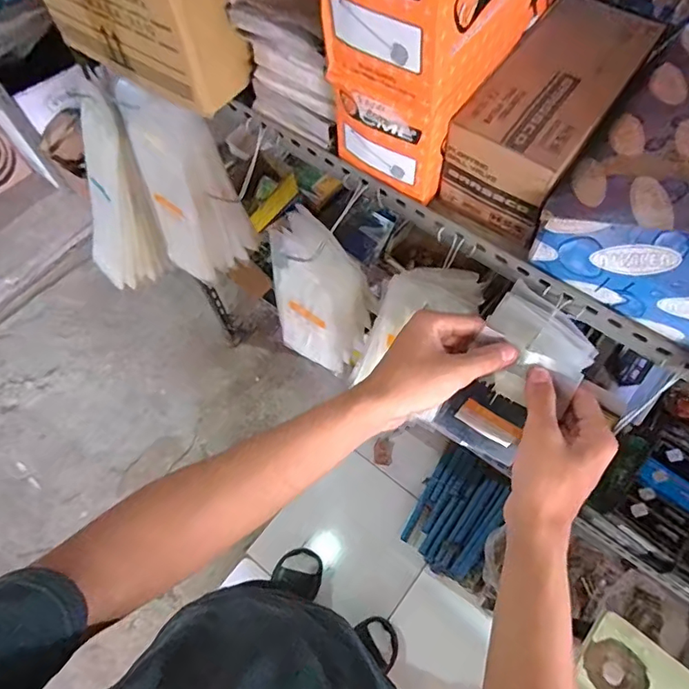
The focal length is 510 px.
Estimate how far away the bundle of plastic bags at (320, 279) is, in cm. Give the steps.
Edges: (305, 208), (330, 371)
Physical size ≈ 21.4 cm
Size in pixels = sqrt((330 - 305)^2 + (371 - 208)^2) = 165 px
Distance from the camera = focal length * physical size / size in pixels = 510 * 21.4 / 165 = 66.1 cm
